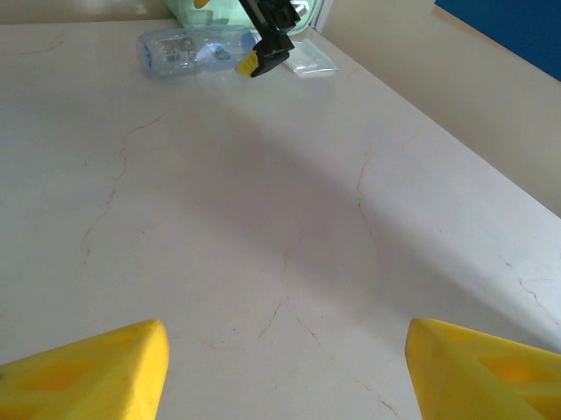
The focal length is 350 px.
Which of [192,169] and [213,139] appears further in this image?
[213,139]

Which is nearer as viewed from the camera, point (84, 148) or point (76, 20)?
point (84, 148)

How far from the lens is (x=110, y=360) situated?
69 mm

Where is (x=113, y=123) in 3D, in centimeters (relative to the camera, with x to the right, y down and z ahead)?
(-17.8, -9.1, 36.3)

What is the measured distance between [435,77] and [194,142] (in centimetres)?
48.8

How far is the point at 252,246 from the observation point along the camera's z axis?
314 millimetres

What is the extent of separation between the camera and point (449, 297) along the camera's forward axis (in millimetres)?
342

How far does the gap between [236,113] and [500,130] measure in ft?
1.495

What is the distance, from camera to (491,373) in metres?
0.063

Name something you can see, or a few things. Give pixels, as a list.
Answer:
- small flat clear plastic packet (307, 59)

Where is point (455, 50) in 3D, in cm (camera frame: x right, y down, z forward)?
(30.3, -27.7, 59.3)

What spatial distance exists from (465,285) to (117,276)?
33.3cm

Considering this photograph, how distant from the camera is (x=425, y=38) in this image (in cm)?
62.1

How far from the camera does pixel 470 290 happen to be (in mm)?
355

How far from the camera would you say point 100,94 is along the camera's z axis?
1.271ft

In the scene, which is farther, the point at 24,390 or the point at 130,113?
the point at 130,113

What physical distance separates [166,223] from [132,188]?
5.0 centimetres

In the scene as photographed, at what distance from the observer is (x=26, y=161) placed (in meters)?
0.303
